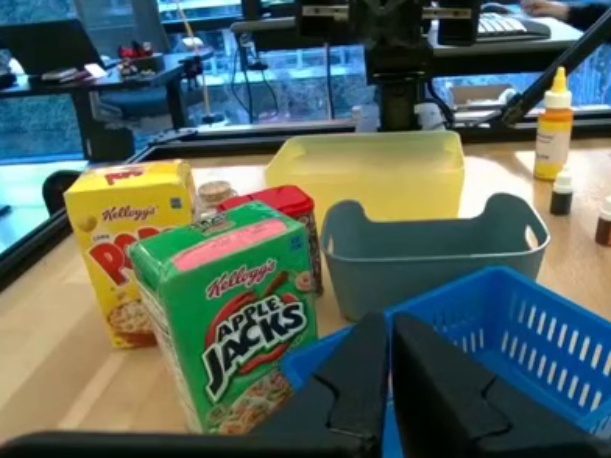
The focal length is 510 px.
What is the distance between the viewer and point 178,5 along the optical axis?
3.39 metres

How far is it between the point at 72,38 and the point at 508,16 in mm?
1746

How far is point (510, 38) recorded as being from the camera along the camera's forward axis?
1069mm

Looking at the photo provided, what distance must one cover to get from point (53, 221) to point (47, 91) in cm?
166.5

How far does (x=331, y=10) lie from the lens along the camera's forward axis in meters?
0.53

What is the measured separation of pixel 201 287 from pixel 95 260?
0.480 feet

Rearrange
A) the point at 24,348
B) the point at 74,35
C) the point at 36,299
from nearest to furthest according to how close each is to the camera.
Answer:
the point at 24,348 → the point at 36,299 → the point at 74,35

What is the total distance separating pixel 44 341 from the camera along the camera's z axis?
38.8cm

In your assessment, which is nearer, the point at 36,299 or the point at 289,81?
the point at 36,299

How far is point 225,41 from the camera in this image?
3346 mm

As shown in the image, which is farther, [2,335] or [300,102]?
[300,102]

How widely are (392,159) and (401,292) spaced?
7.47 inches

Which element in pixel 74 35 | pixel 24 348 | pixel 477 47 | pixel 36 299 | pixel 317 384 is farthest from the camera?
pixel 74 35

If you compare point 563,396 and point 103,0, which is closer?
point 563,396

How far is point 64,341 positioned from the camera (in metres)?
0.39

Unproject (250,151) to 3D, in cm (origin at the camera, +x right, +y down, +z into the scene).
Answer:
(-8.0, -11.4, 76.0)

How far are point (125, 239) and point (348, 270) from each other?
153 mm

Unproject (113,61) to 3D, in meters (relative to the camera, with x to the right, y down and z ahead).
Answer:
(-0.843, -0.737, 2.300)

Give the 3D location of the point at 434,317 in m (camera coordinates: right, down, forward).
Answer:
(0.075, 0.051, 0.286)

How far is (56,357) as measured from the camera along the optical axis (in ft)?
1.21

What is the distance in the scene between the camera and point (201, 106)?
2.75 metres

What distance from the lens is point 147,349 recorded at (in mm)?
364

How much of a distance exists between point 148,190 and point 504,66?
967 millimetres
